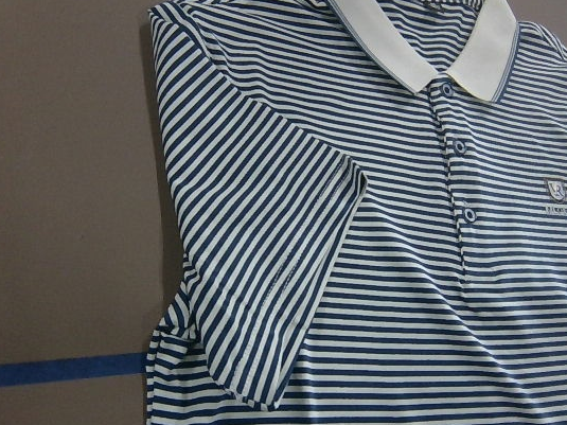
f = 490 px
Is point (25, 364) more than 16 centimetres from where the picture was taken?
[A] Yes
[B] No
[A]
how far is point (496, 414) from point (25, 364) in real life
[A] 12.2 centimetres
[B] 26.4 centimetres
[B]
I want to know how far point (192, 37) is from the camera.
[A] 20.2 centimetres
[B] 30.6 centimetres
[B]
